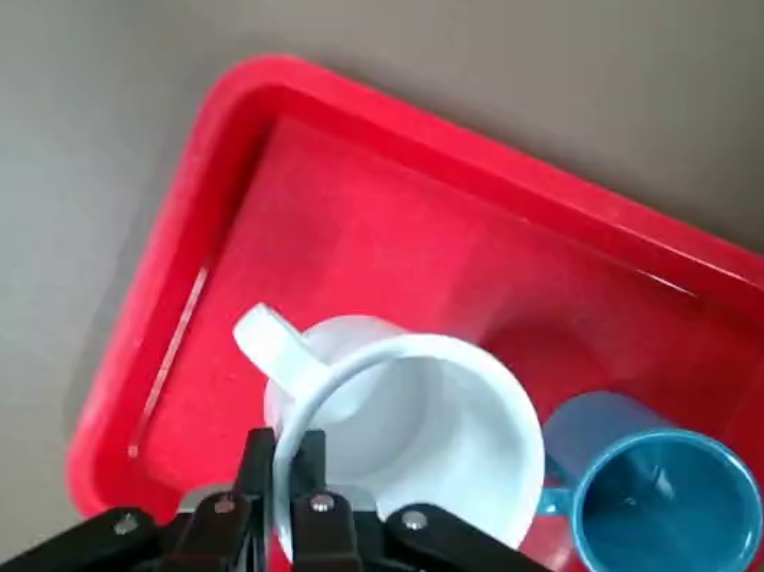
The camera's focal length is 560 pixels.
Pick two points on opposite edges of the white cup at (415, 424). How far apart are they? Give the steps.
True span ~ 7.0 cm
Edge pixels: (275, 430), (537, 420)
Span in the image = sqrt((537 - 275)**2 + (430 - 420)**2) = 262 px
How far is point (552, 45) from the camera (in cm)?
27.4
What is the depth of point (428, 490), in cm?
18.0
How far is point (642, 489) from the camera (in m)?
0.287
